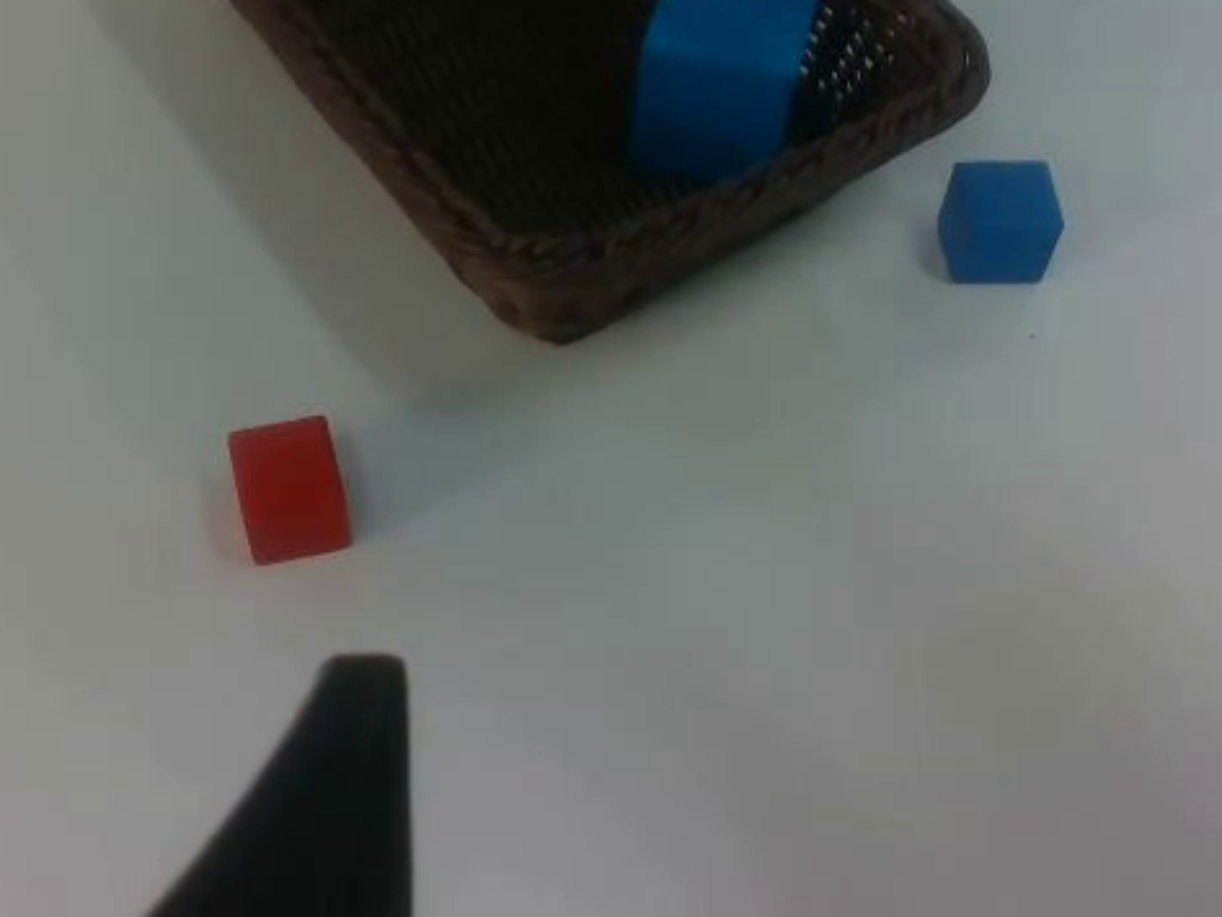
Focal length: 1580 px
### If the camera were pointing due north, would the small blue block located at (998,218) be west or east of the small red block located at (293,502)?
east

### Counting items across the picture from one side, which side, right or left, should you count from for the small red block located at (293,502) to be counted before the small blue block located at (998,218)?
left

